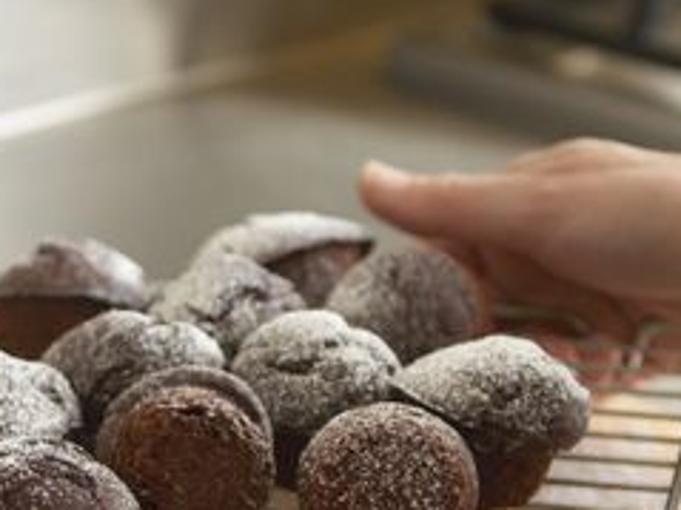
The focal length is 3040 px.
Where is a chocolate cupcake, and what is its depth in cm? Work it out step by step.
Position in the image: (502, 408)
Edge pixels: (428, 354), (554, 454)
Span in pixels = sqrt((554 - 428)^2 + (454 - 354)^2) = 161 px
True span ≈ 4.5 cm
Distance from the camera = focal length * true span / span in pixels = 3040 * 4.5 / 161 = 85.0 cm
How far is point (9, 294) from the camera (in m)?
0.914
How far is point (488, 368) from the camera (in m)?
0.855
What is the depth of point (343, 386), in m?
0.861
